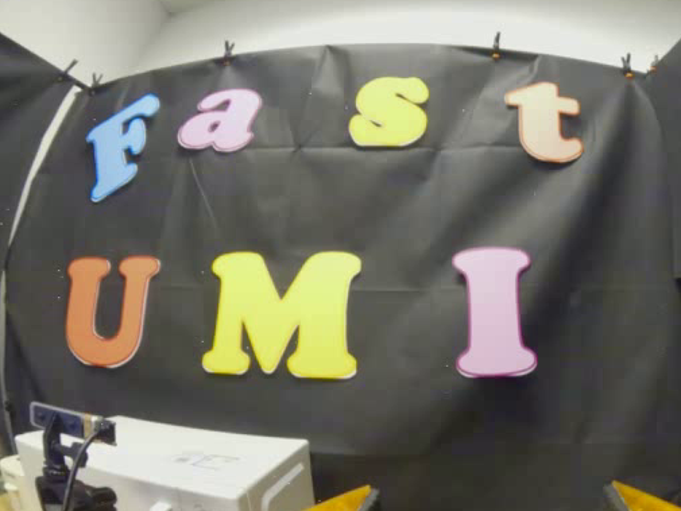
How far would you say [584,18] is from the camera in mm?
1112

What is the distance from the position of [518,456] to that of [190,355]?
75.5cm

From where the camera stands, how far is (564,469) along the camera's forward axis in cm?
68.0

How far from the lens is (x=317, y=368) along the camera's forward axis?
34.64 inches

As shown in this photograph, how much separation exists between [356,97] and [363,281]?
0.576 meters

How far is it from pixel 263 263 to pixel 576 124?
841mm

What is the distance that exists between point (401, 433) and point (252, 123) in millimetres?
941

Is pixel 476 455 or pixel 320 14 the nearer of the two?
pixel 476 455

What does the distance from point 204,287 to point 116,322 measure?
0.846 ft

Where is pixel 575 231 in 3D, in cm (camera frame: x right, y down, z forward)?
(48.6, -7.2, 81.5)

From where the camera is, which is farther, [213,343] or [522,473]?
[213,343]

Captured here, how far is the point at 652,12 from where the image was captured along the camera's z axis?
1.060 metres

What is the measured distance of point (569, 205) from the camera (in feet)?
2.752

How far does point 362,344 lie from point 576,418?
47.9cm

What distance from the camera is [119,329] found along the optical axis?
95.9 cm

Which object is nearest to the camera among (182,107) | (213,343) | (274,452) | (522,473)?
(274,452)

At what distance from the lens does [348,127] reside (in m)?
1.079

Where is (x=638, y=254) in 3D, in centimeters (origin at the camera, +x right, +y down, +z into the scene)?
(62.1, -2.4, 76.1)

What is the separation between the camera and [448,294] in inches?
34.08

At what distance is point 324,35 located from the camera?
1.284 meters

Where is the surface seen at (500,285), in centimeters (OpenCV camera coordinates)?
(32.5, 6.5, 83.6)

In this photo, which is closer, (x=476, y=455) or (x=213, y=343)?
(x=476, y=455)

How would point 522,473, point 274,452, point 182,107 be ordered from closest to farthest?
point 274,452, point 522,473, point 182,107
